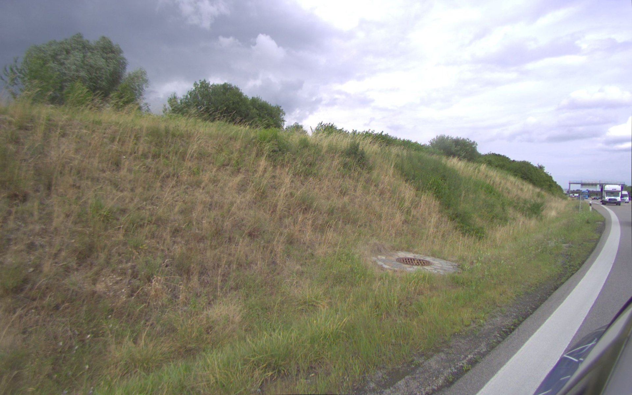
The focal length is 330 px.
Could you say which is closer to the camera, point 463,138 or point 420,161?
point 420,161

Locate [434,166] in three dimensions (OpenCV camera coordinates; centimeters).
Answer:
(684, -145, 1830)

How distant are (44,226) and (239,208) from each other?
348cm

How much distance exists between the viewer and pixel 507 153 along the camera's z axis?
70.2 metres

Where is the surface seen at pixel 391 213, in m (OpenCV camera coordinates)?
(2.71, 0.65, 11.12)

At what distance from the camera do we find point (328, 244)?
24.8ft

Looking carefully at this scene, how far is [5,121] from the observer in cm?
663

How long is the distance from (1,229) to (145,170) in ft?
9.06

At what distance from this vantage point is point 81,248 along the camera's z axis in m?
4.94

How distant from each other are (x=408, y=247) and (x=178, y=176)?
6.00 m

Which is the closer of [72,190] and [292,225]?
[72,190]

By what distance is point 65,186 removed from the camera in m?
5.70

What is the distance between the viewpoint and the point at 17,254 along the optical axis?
443 cm

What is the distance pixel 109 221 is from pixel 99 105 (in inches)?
222

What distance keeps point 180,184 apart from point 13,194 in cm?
276

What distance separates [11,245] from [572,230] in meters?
17.2

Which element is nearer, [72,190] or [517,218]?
[72,190]

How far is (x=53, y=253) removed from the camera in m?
4.73

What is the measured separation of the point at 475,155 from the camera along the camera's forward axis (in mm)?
56744

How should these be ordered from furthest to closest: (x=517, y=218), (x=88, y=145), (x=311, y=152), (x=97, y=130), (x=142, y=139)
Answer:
(x=517, y=218), (x=311, y=152), (x=142, y=139), (x=97, y=130), (x=88, y=145)

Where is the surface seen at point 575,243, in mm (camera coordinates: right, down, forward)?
(8360, 1514, 10368)

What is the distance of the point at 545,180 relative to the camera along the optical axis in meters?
64.8

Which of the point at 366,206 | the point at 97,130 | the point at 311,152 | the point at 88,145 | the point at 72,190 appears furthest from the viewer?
the point at 311,152
